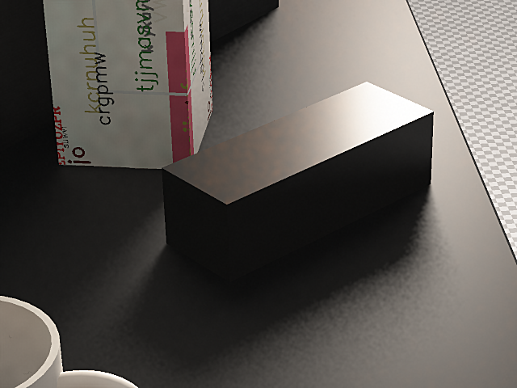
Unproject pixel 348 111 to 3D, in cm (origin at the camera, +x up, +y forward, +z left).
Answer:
(4.3, 81.1, -4.7)

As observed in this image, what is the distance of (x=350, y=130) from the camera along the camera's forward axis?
0.79 meters

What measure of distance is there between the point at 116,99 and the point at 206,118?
7.4 centimetres

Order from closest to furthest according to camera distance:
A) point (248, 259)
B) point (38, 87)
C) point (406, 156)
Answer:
point (248, 259)
point (406, 156)
point (38, 87)

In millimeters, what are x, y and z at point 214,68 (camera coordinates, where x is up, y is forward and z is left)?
(77, 963, 27)

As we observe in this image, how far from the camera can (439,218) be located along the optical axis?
31.47 inches

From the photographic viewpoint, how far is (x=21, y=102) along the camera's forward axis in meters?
0.88

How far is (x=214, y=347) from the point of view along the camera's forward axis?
70.4 cm

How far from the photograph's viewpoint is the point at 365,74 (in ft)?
3.12

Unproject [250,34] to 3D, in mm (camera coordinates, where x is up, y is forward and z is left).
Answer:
(103, 1006, 5)

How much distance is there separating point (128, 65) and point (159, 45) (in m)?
0.02

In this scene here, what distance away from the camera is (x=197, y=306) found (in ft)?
2.41

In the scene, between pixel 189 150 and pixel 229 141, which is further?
pixel 189 150

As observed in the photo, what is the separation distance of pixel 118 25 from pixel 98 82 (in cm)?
3.6

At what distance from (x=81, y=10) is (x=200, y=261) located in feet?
0.49

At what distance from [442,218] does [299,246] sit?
0.08 m

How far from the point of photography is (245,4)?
3.326ft

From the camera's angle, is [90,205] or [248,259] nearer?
[248,259]

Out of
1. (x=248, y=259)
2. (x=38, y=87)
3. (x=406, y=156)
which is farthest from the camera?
(x=38, y=87)

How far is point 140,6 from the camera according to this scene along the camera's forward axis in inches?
31.65

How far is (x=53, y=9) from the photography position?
0.81m

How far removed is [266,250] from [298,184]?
0.04 m
